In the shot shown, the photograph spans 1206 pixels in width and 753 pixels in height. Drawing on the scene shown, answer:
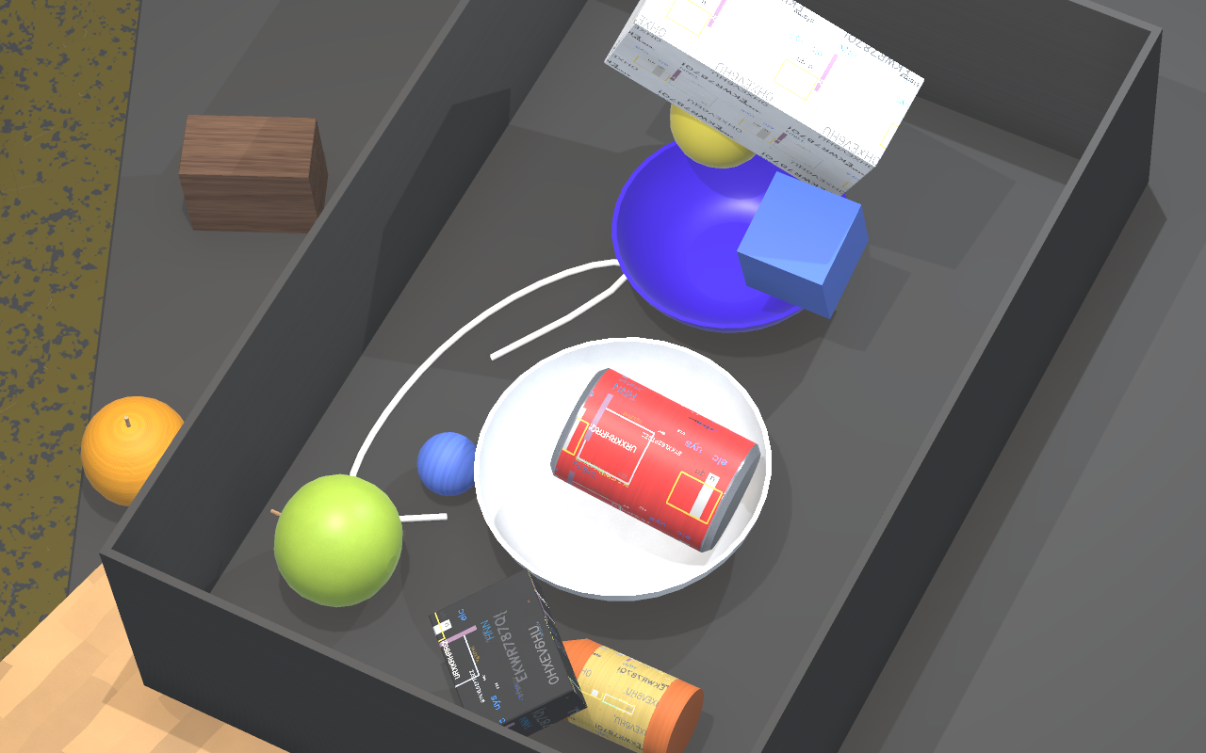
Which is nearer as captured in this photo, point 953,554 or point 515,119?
point 953,554

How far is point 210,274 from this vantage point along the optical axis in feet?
8.944

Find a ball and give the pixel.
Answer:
(448,464)

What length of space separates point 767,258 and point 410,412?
0.254m

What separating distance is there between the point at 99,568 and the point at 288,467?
134 millimetres

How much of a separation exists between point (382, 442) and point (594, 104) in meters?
0.286

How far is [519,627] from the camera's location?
2.492 metres

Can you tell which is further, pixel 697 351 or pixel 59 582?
pixel 59 582

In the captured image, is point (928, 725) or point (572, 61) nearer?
point (928, 725)

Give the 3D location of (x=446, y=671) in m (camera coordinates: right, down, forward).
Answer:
(-0.095, 0.180, 2.561)

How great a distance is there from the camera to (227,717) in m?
2.546

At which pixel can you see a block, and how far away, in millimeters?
[252, 173], 2684 millimeters

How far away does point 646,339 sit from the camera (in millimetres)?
2611

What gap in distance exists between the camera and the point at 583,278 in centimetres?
270.1

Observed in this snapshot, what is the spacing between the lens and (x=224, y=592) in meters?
2.599

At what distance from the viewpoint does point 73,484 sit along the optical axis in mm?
3473

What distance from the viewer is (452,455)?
2.595 m

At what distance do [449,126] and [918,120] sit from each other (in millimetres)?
314

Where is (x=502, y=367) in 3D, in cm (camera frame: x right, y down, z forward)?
(-6.4, -0.6, 267.0)
